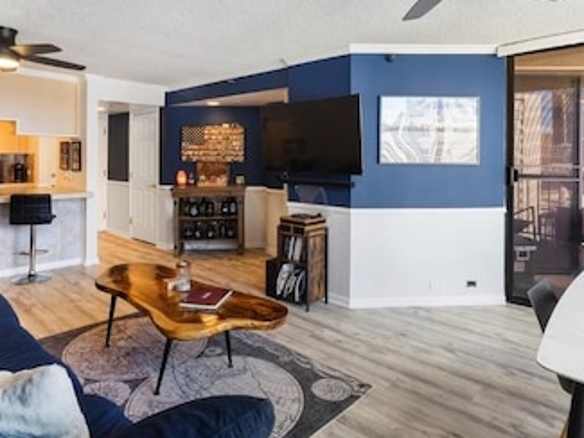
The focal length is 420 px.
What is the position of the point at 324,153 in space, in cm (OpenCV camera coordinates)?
(31, -66, 403)

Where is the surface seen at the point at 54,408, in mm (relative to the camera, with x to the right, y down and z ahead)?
(-539, 417, 1016)

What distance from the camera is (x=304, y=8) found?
2799mm

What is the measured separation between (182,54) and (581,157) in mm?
3862

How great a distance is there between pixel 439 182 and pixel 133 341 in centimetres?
294

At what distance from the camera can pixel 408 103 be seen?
3.90 meters

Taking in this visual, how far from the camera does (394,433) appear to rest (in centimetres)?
228

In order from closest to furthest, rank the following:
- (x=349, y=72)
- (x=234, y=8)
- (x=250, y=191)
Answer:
(x=234, y=8), (x=349, y=72), (x=250, y=191)

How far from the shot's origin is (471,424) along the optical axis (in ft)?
7.75

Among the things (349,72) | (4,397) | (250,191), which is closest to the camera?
(4,397)

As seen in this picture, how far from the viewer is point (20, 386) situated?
1.01m

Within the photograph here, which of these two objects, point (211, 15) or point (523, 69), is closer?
point (211, 15)

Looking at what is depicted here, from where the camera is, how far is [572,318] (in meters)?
1.74

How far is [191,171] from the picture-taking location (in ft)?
20.7

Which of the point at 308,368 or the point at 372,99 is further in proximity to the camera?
the point at 372,99

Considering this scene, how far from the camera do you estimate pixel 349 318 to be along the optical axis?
3.83 m

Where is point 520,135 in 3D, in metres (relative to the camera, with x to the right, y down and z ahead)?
(2.17, -0.83, 4.00)

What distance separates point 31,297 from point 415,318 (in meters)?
3.59

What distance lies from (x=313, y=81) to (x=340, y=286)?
2.05 m

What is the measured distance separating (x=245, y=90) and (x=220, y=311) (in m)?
3.27

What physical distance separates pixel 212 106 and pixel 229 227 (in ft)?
5.95

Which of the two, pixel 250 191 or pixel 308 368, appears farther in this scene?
pixel 250 191

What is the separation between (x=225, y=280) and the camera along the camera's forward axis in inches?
191
